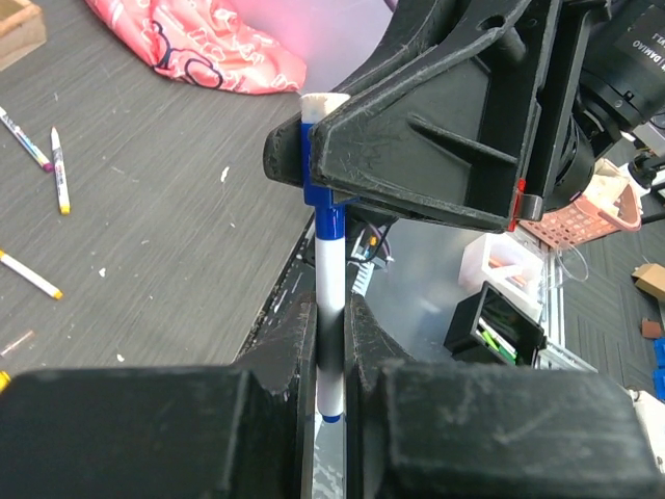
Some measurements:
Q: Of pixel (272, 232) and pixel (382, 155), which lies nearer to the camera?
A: Pixel (382, 155)
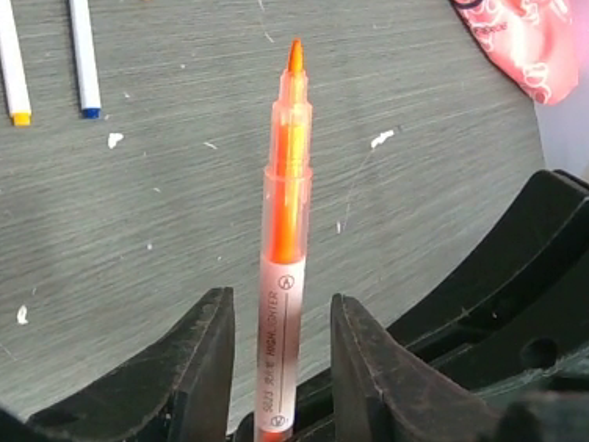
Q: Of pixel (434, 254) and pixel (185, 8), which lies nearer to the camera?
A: Pixel (185, 8)
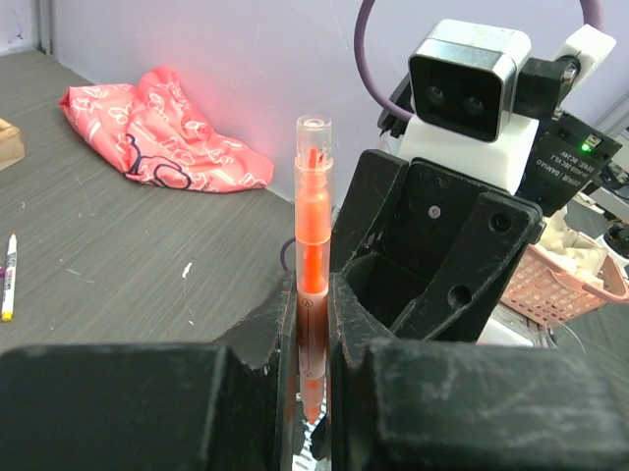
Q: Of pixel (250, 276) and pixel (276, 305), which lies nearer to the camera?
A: Pixel (276, 305)
